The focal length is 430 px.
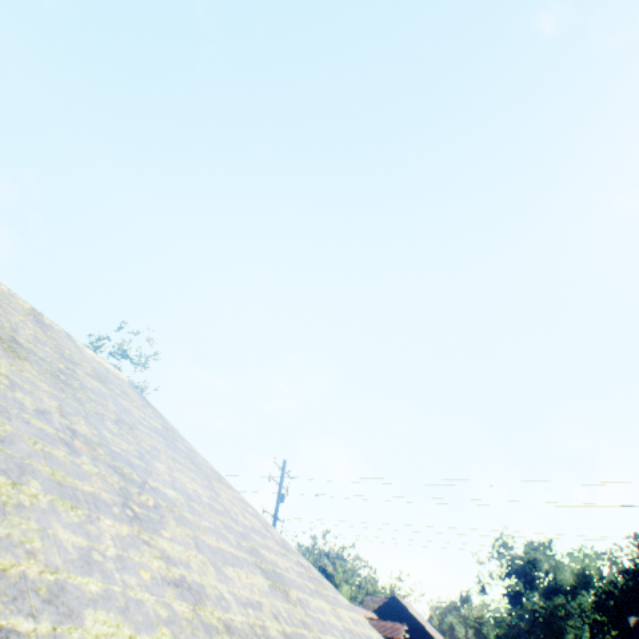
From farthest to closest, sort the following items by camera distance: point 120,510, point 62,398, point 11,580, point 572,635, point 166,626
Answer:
point 572,635 > point 62,398 > point 120,510 > point 166,626 > point 11,580

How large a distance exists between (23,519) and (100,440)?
217 centimetres

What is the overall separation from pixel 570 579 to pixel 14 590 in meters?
94.7

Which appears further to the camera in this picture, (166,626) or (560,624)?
(560,624)

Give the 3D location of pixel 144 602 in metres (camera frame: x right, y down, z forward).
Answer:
(-1.16, 1.87, 2.58)

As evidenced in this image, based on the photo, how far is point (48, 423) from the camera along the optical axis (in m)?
3.64

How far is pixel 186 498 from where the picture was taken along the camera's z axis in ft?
16.7

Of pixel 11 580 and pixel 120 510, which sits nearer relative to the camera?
pixel 11 580

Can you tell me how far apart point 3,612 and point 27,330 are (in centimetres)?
483

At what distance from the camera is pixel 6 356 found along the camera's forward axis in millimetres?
4131

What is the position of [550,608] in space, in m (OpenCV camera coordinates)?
(40.32, 51.66, 75.86)

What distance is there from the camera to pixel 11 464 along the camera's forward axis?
104 inches

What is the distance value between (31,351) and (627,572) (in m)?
72.8

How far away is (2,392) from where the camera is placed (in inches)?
133

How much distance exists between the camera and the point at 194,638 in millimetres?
2696

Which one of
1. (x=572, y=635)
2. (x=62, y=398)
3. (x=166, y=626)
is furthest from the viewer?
(x=572, y=635)

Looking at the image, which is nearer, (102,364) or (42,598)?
(42,598)

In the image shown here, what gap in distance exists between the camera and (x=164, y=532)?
371 centimetres

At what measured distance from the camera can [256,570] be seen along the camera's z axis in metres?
5.00

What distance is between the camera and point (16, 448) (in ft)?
9.34

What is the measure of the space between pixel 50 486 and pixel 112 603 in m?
0.99

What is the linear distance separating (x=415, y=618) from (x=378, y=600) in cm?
809

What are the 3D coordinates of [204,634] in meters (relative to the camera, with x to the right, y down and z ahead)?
(-0.83, 2.28, 2.85)
